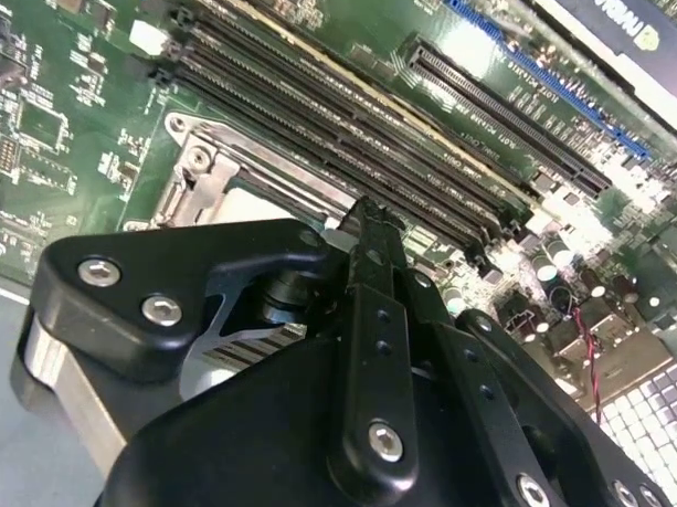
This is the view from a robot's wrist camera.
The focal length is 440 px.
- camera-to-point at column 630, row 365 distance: 0.187 m
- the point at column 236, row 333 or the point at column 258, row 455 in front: The point at column 258, row 455
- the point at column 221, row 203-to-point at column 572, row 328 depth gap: 0.030 m
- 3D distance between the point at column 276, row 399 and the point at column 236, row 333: 0.036 m
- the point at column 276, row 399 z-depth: 0.070 m
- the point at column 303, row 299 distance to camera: 0.109 m
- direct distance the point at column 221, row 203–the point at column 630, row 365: 0.186 m
